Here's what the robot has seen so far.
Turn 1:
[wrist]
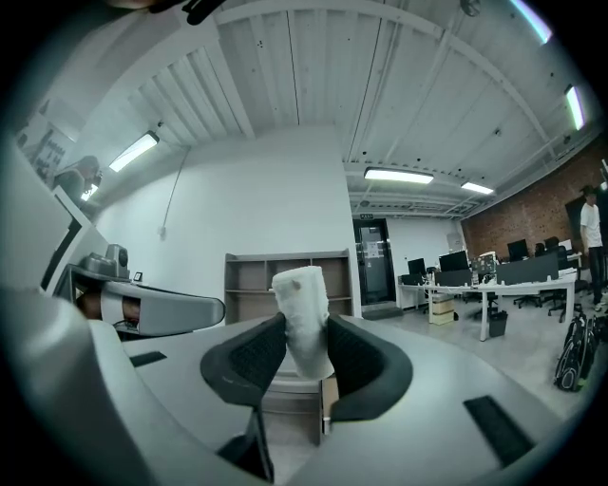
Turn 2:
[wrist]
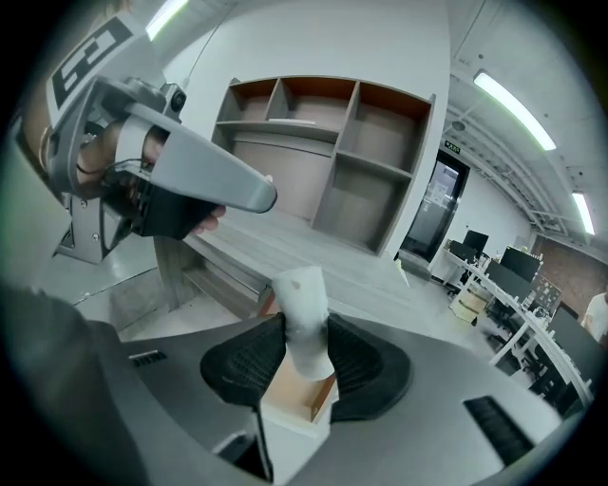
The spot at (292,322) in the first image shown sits 0.3 feet from the camera.
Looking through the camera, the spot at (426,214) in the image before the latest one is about 11.5 feet away.
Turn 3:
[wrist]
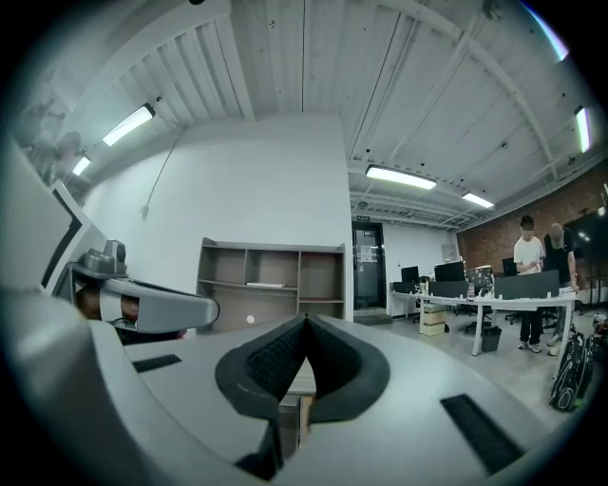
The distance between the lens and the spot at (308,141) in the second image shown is 1.7 feet.
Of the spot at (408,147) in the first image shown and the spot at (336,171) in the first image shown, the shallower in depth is the spot at (336,171) in the first image shown.
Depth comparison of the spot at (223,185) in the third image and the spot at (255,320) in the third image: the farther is the spot at (223,185) in the third image.
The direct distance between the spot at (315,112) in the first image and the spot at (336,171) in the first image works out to 2.8 feet.
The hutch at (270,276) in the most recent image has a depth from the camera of 2.9 feet.
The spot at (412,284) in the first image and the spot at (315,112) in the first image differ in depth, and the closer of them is the spot at (315,112) in the first image.
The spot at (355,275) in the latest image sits 12.0 feet from the camera.
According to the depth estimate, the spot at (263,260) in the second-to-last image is 0.8 feet from the camera.
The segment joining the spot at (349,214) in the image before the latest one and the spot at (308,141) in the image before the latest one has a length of 1.2 feet.
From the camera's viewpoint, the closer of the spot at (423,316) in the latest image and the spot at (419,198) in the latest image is the spot at (423,316) in the latest image.
